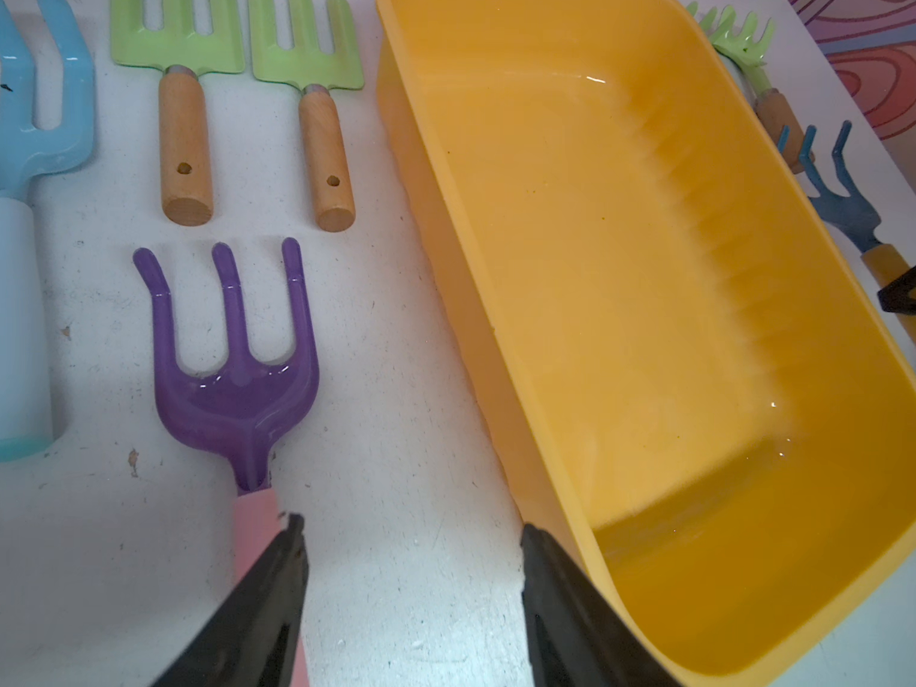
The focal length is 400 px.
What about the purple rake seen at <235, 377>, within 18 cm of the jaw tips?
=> Yes.
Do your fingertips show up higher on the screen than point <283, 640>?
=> Yes.
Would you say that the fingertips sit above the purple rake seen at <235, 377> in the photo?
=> No.
